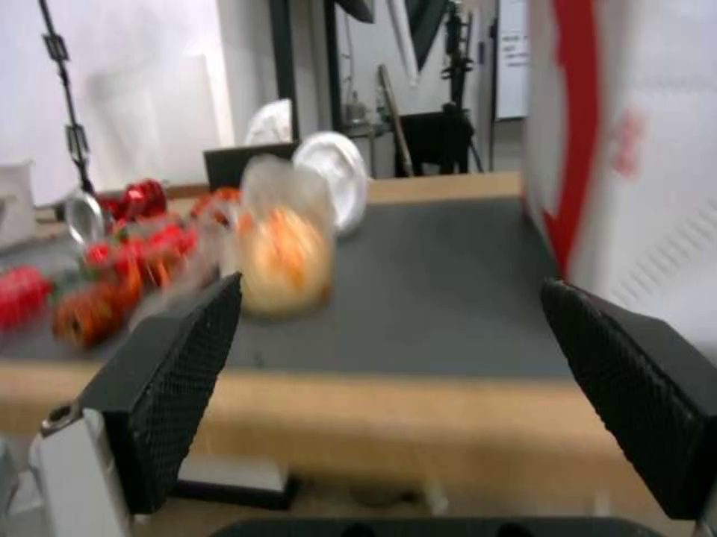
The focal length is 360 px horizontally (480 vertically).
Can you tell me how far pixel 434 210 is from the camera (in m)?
0.501

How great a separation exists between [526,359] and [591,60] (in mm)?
121

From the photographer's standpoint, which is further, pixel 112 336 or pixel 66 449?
pixel 112 336

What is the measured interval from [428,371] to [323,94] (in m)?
1.298

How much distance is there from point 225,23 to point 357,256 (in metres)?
0.698

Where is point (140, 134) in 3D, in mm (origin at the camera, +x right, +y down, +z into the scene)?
(-551, -254, 897)

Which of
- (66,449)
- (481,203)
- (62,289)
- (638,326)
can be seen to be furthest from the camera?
(481,203)

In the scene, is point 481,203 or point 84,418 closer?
point 84,418

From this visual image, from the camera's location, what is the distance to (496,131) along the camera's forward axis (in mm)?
2612

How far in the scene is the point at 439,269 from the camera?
304 mm

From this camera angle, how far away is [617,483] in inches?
5.10

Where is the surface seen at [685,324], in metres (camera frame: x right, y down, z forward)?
(0.154, 0.019, 0.170)

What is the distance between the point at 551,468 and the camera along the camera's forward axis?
13.5cm

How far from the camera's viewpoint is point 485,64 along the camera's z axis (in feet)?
7.868

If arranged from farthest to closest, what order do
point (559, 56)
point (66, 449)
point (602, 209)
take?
point (559, 56), point (602, 209), point (66, 449)

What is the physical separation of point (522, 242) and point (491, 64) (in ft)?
7.756

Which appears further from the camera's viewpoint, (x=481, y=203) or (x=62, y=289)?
(x=481, y=203)

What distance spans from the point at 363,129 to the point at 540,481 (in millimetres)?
1832

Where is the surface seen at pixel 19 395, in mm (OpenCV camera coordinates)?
(-197, 55, 207)

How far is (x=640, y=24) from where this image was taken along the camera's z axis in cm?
15.3

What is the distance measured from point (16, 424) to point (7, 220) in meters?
0.478

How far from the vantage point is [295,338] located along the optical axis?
9.06 inches

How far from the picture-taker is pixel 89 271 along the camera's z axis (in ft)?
1.020
